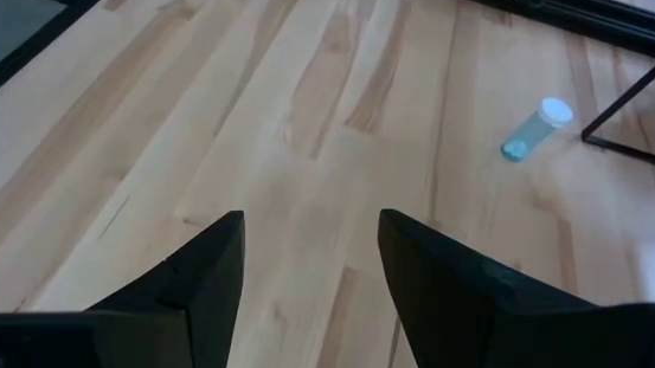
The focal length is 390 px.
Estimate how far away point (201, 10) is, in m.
0.418
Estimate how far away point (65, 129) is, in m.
0.310
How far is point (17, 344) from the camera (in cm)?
3.5
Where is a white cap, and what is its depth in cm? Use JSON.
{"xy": [556, 114], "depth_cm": 30.6}
